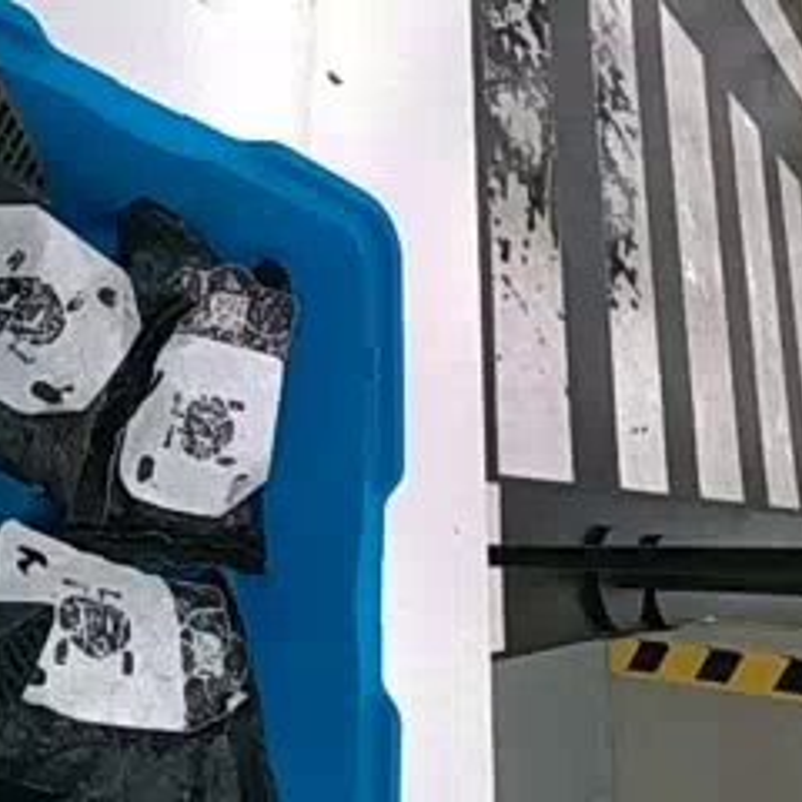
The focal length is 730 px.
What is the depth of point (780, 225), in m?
4.261
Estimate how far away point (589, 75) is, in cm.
258.2
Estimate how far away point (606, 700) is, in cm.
206.0
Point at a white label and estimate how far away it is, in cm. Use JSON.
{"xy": [198, 442], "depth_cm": 27.9}
